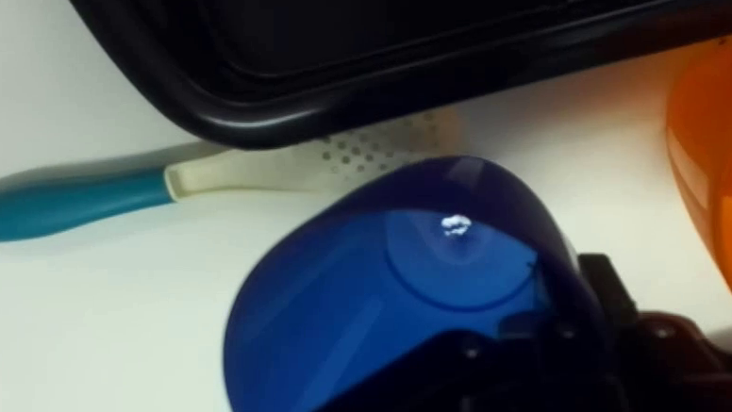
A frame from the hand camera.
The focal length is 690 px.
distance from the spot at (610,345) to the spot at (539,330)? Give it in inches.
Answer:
I'd say 0.6 inches.
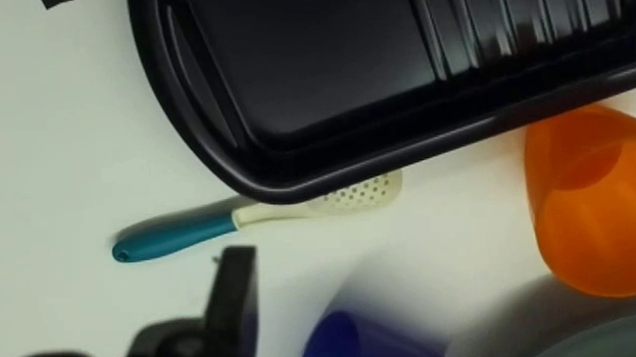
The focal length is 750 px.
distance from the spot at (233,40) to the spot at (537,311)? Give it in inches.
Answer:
I'd say 9.3 inches.
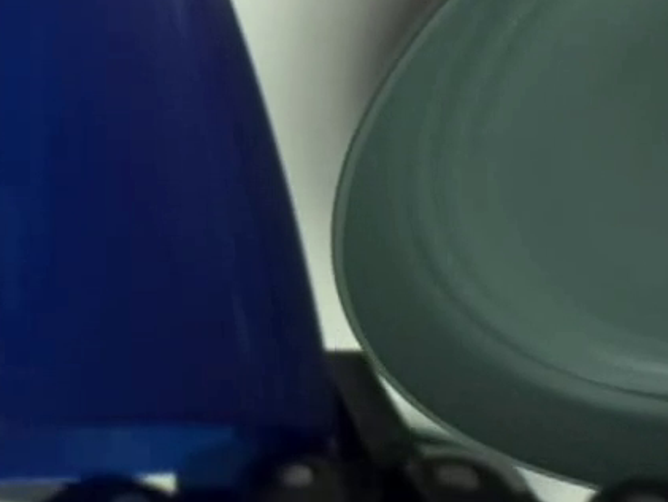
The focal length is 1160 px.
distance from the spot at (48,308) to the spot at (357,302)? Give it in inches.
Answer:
I'd say 7.1 inches.
